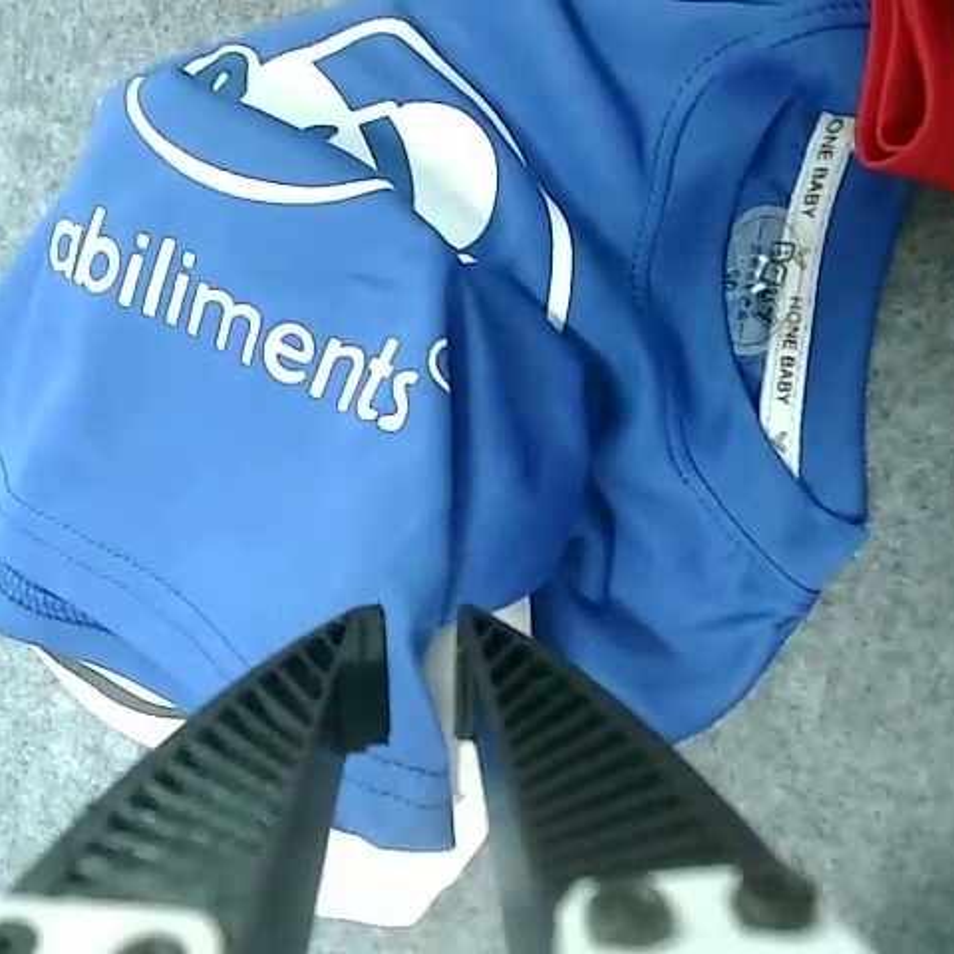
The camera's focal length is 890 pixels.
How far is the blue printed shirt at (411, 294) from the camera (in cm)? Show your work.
Physical size ≈ 21.7 cm
Edges: (151, 68), (792, 624)
Size in pixels = sqrt((792 - 151)^2 + (624 - 68)^2) = 849 px
Distance = focal length * physical size / size in pixels = 890 * 21.7 / 849 = 22.7 cm
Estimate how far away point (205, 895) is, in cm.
8.0
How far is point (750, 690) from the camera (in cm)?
24.5
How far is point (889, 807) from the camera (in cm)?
24.6
